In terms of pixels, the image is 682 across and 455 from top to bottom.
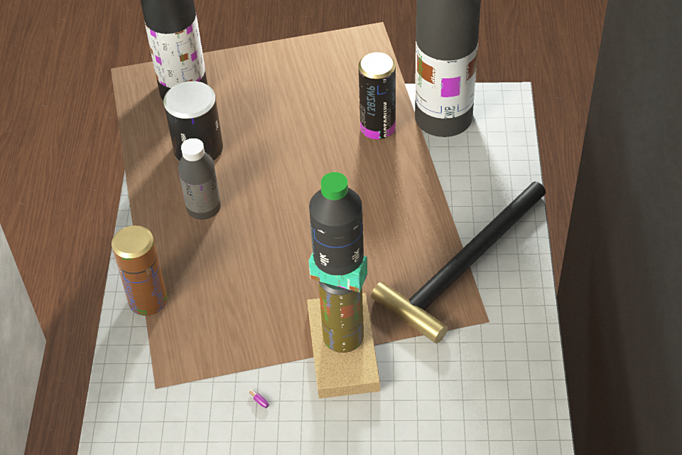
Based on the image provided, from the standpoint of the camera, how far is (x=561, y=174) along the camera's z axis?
2.747 metres

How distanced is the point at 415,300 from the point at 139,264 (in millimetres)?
362

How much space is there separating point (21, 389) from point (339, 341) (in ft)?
3.288

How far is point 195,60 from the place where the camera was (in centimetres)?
184.6

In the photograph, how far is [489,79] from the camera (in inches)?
115.93

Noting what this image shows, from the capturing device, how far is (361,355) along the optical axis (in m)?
1.576

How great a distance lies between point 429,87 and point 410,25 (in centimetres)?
133.4

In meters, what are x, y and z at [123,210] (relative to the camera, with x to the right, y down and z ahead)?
(-0.313, -0.025, 1.776)

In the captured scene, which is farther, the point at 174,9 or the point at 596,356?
the point at 596,356

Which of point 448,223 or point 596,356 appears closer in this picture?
point 448,223

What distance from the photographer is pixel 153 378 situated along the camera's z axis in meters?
1.594

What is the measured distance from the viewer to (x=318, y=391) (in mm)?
1551

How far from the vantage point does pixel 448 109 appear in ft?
5.902

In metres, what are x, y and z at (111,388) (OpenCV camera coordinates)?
(-0.295, 0.207, 1.587)

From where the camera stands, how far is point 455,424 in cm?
153.6

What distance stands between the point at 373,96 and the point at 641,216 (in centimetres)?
42.6

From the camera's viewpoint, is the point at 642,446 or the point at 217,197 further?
the point at 217,197
